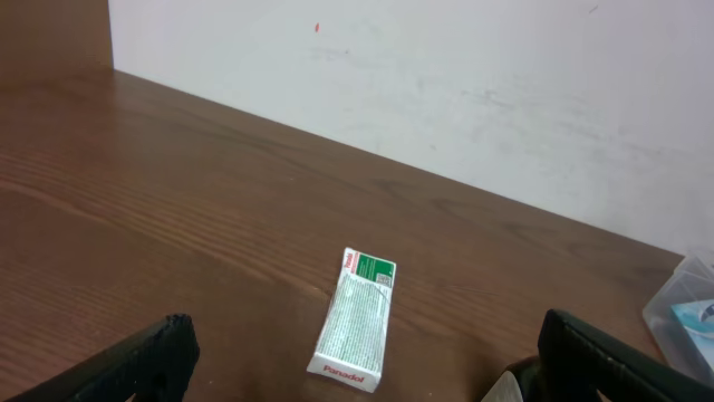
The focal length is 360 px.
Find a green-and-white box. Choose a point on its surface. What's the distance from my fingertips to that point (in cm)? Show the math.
Where the fingertips would meet: at (356, 330), depth ≈ 9.5 cm
Green-and-white box: at (348, 357), depth ≈ 25.1 cm
Ahead = object depth - fingertip depth = 25.1 - 9.5 = 15.6 cm
Right of the fingertips ≈ -0.7 cm
Down from the fingertips ≈ 7.4 cm
Straight-line distance = √(ahead² + right² + down²) = √(15.6² + (-0.7)² + 7.4²) = 17.3 cm
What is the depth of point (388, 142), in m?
0.605
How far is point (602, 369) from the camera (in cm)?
7.1
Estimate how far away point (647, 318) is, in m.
0.415
